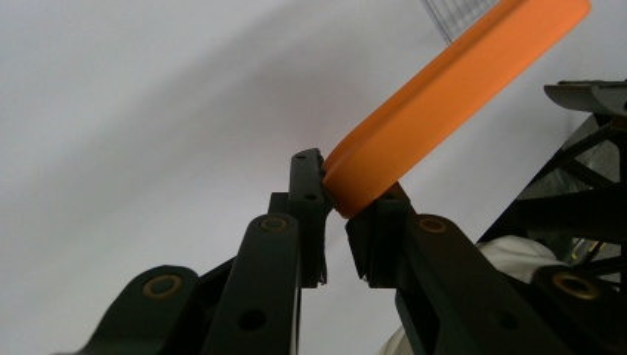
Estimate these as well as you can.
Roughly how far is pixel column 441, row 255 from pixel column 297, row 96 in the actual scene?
about 18.4 cm

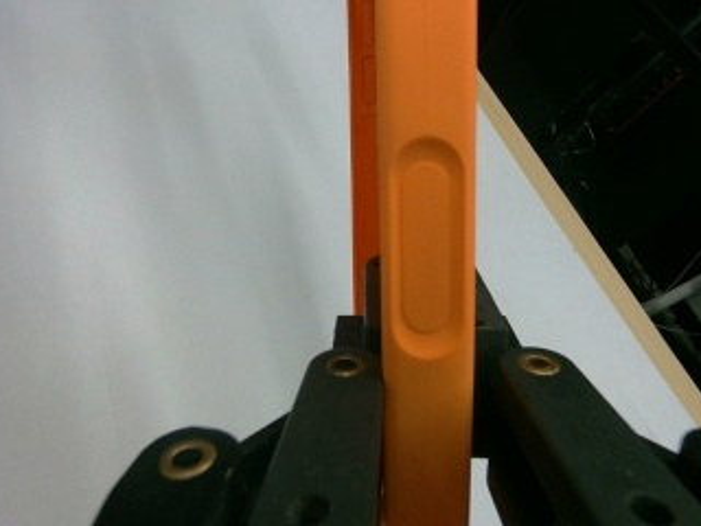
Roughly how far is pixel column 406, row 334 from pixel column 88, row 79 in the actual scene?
about 26.2 cm

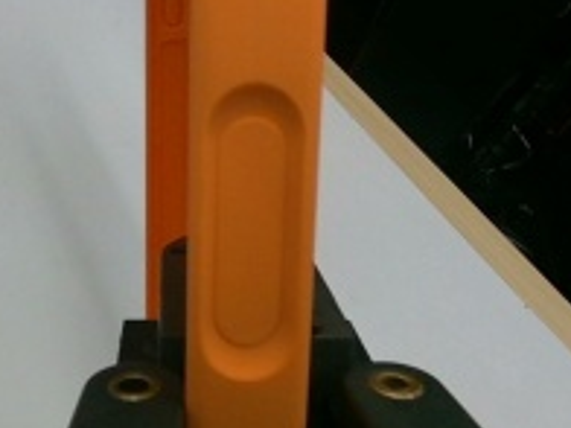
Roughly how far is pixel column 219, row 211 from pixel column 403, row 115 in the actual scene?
about 163.5 cm

